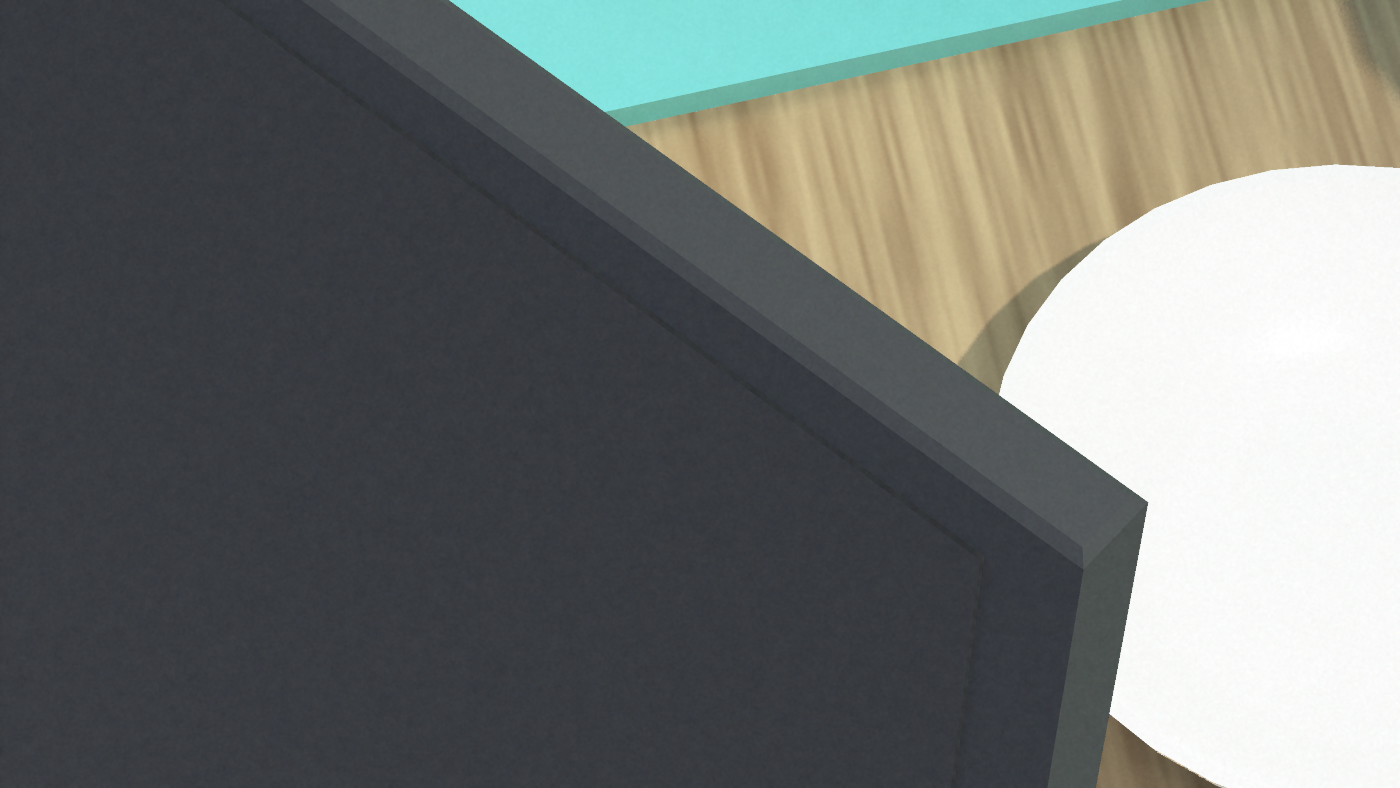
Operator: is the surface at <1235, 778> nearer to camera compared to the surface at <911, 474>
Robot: no
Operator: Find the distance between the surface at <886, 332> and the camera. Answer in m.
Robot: 0.374 m
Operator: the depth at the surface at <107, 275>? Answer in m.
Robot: 0.460 m
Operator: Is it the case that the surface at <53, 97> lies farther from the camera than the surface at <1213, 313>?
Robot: no
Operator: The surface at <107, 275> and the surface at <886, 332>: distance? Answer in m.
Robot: 0.112 m
